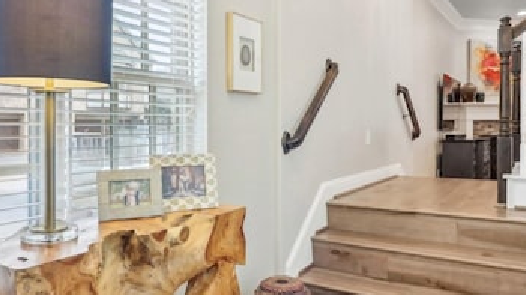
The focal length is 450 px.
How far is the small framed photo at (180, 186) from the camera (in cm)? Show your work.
Edge pixels: (150, 162), (215, 162)
Real size ≈ 24.0 cm
Size in the image = 215 - 150 = 65 px
Distance from the camera = focal length × real size / size in the image = 450 × 24.0 / 65 = 166.2 cm
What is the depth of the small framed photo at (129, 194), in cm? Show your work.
Edge pixels: (96, 195), (162, 195)
Real size ≈ 21.4 cm
Size in the image = 162 - 96 = 66 px
Distance from the camera = focal length × real size / size in the image = 450 × 21.4 / 66 = 145.9 cm
